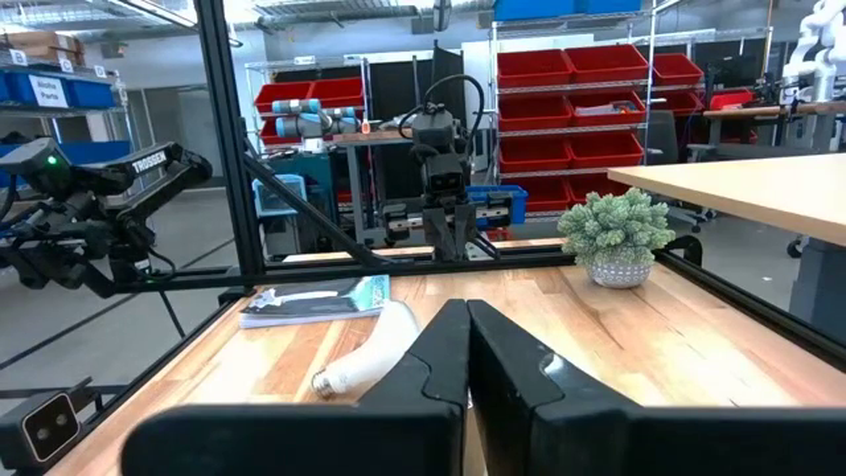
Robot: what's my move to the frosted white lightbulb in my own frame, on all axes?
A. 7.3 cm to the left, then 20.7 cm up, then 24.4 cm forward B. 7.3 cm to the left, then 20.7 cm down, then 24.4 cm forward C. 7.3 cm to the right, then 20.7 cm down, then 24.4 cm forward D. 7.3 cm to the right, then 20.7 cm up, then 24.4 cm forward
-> B.
